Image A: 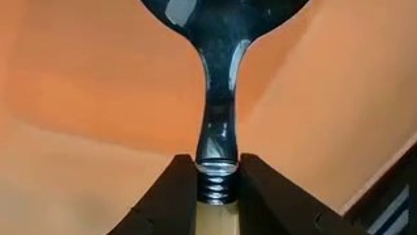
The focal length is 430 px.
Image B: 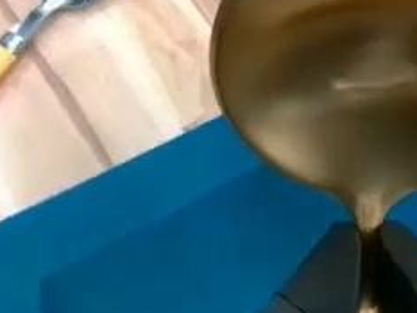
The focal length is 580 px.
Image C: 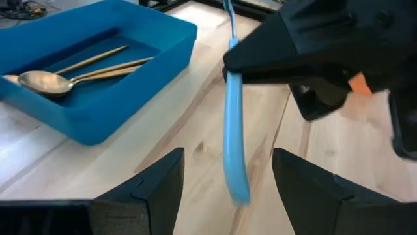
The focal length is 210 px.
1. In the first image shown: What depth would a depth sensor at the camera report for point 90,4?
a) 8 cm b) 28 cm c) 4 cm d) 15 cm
d)
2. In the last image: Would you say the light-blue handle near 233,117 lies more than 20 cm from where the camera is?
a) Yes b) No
b)
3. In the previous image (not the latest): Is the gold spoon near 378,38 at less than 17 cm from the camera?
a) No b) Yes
b)
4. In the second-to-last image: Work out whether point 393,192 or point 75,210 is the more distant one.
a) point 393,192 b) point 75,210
b)
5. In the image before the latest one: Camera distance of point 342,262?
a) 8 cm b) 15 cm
a)
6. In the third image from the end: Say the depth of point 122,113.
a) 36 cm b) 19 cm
b)
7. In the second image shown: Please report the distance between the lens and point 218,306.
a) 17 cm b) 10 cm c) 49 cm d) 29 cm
d)
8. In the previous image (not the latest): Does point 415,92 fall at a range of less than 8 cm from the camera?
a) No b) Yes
a)
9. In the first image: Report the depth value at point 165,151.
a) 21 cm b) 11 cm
a)
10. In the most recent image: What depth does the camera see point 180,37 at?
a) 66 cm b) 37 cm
b)
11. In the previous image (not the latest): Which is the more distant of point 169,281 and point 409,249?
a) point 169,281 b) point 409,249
a)
